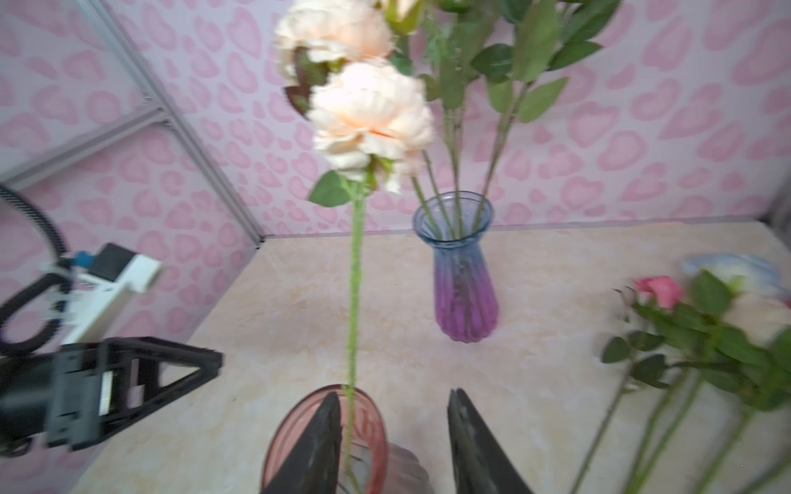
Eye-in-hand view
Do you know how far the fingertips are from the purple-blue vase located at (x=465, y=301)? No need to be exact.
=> I'd put it at 32 cm.
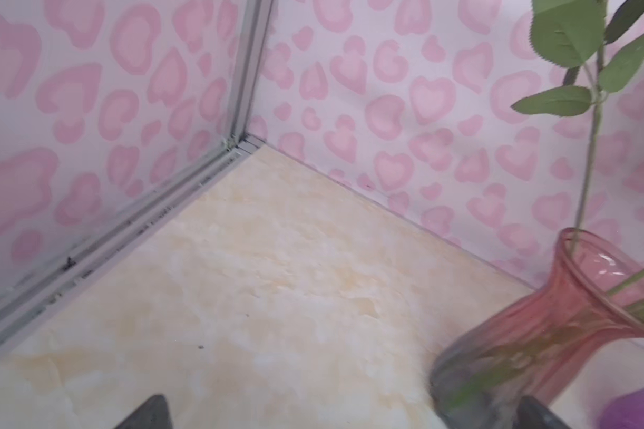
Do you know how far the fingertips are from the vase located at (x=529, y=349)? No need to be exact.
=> I'd put it at 27 cm.
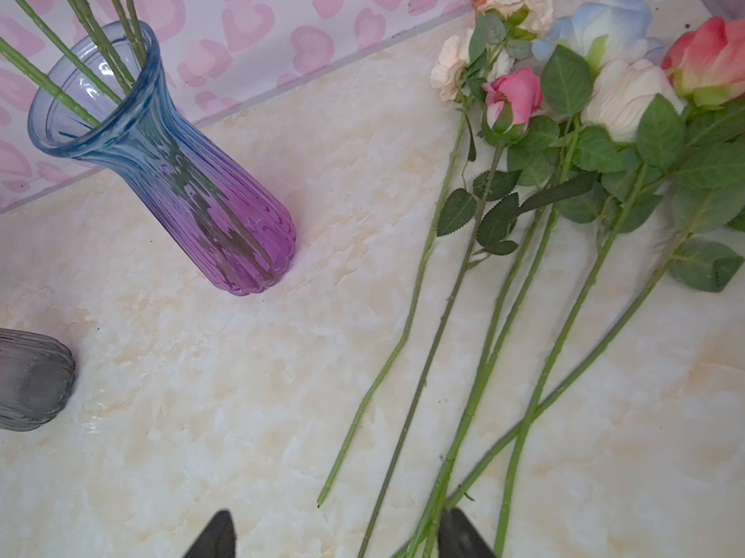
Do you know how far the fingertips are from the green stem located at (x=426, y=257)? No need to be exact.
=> I'd put it at 30 cm.
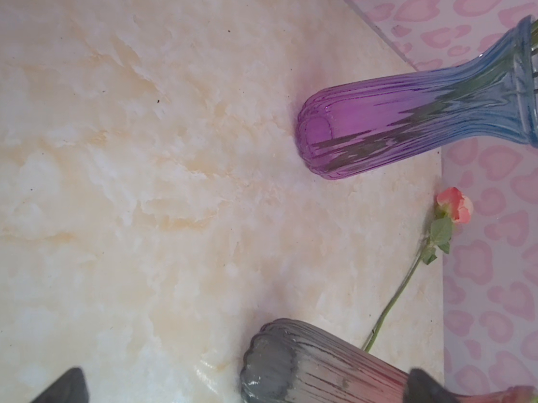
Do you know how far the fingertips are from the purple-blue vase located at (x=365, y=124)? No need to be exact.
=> I'd put it at 31 cm.
